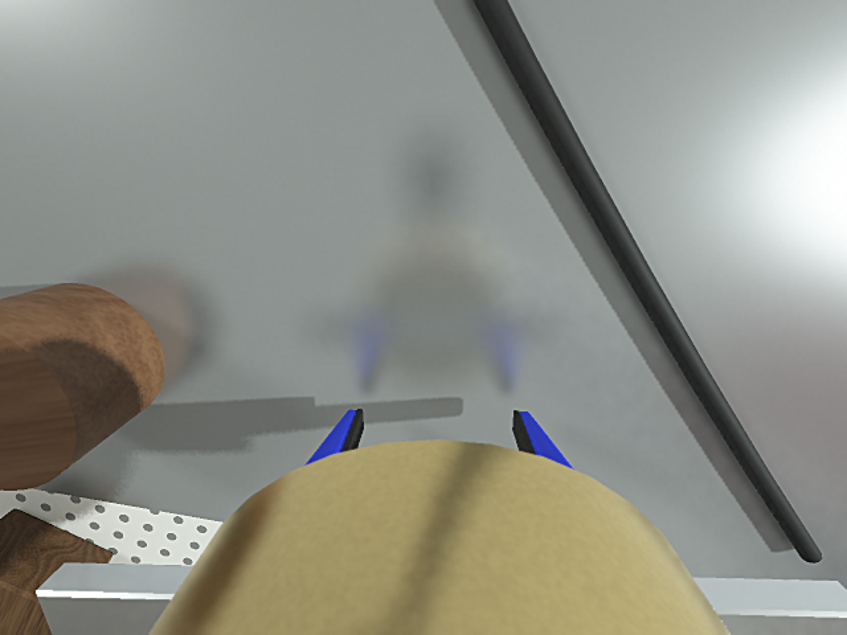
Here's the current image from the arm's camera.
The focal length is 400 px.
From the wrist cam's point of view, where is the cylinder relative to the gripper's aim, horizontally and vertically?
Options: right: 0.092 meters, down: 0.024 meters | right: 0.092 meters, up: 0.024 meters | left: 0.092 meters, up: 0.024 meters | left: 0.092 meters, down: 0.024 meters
left: 0.092 meters, up: 0.024 meters
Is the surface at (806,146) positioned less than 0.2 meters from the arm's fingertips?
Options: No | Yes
Yes
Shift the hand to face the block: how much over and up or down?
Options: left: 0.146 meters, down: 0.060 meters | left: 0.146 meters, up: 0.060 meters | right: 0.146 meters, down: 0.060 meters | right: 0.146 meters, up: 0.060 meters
left: 0.146 meters, down: 0.060 meters
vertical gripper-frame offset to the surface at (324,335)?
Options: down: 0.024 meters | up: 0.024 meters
up: 0.024 meters
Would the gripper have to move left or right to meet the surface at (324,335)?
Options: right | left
left
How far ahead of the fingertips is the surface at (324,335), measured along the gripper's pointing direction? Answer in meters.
0.010 meters
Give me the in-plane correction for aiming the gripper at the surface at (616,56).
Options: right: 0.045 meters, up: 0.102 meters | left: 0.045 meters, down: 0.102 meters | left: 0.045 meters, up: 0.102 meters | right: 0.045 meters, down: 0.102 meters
right: 0.045 meters, up: 0.102 meters
